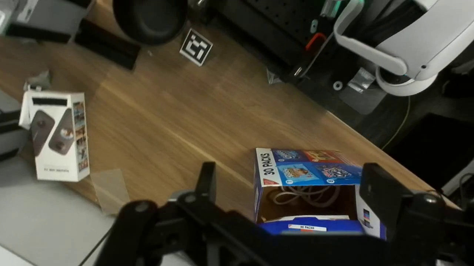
What depth would a depth sensor at the camera report for the box at (x=53, y=110)?
Options: 687 mm | 1211 mm
687 mm
Compute the real length of the box at (x=53, y=110).
Options: 1088 mm | 508 mm | 238 mm | 2328 mm
238 mm
Estimate the camera's range to the black pan.
Options: 440 mm | 671 mm
671 mm
